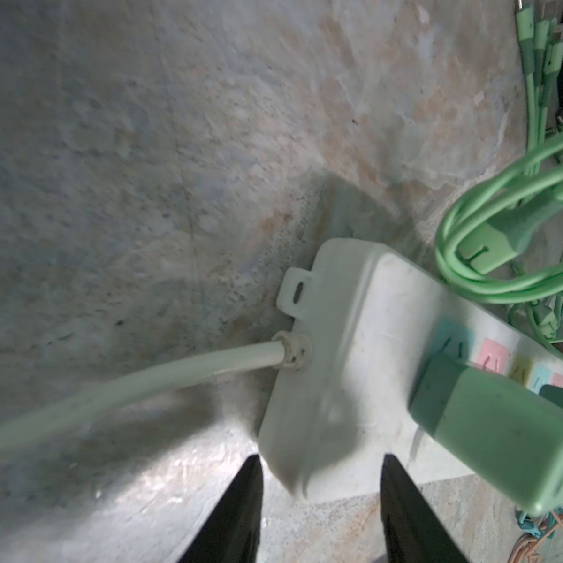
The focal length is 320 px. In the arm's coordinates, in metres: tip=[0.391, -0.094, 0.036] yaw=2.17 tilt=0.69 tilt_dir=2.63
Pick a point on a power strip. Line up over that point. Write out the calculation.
Power strip: at (377, 313)
Spot straight below the gripper: (319, 472)
Error right in the picture ≈ 0.021 m
Error up in the picture ≈ 0.043 m
Picture right, in the arm's axes = (cos(yaw), sin(yaw)) = (cos(2.17), sin(2.17)) = (-0.564, 0.826)
Picture up, in the arm's axes = (-sin(yaw), cos(yaw)) = (-0.826, -0.564)
Move = error right · picture right + error up · picture up = 0.021 · (-0.564, 0.826) + 0.043 · (-0.826, -0.564) = (-0.047, -0.007) m
New position = tip + move = (0.391, -0.094) + (-0.047, -0.007) = (0.344, -0.101) m
Distance to move = √((-0.047)² + (-0.007)²) = 0.048 m
Lined up before the move (within 0.02 m)? 0.048 ≥ 0.02, so no
